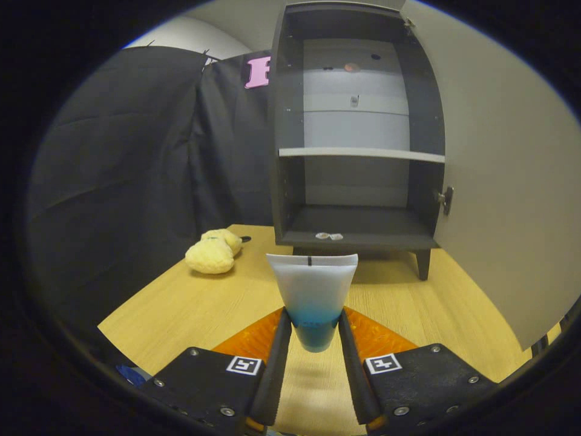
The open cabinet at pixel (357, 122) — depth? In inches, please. Its depth is about 20.5 in.
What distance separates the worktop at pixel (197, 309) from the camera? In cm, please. Around 34.6 cm.
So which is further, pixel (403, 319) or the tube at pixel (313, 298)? I think pixel (403, 319).
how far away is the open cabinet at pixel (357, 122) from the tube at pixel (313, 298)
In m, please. Looks like 0.602 m.
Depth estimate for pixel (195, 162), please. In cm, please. It's 90.8 cm away.
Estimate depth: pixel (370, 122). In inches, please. 20.1 in from the camera.
